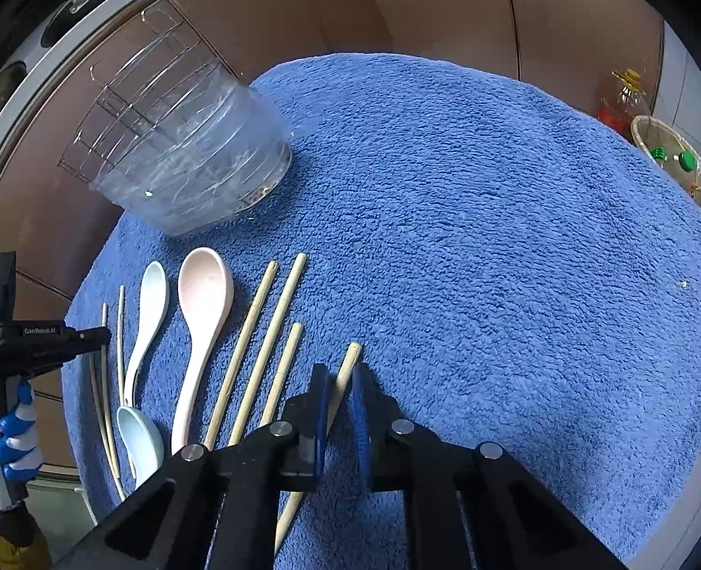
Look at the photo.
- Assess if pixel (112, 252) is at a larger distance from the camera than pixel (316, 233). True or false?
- True.
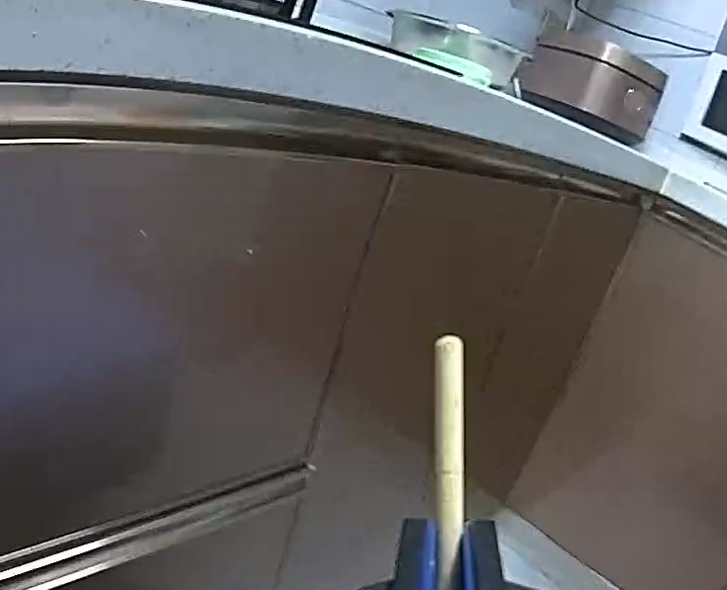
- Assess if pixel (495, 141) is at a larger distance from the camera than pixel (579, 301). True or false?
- False.
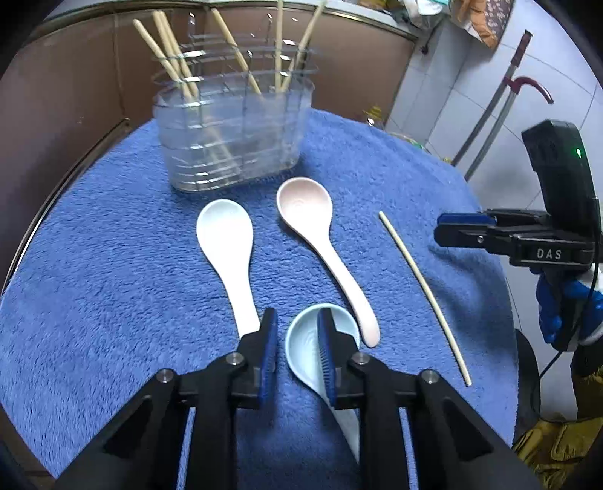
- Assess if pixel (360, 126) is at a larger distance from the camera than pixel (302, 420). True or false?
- True.
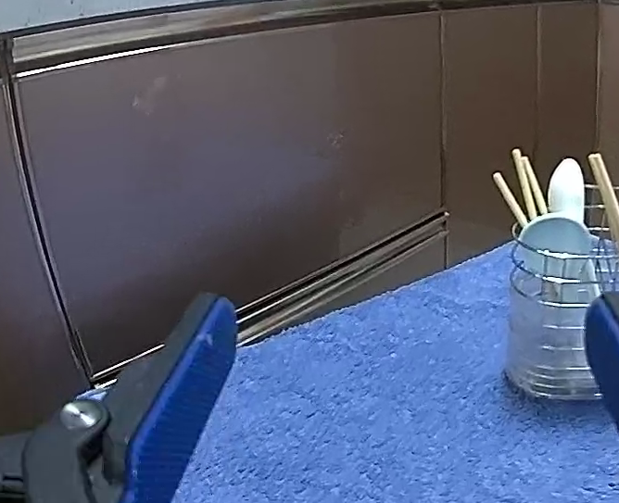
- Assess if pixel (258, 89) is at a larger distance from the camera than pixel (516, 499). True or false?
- True.
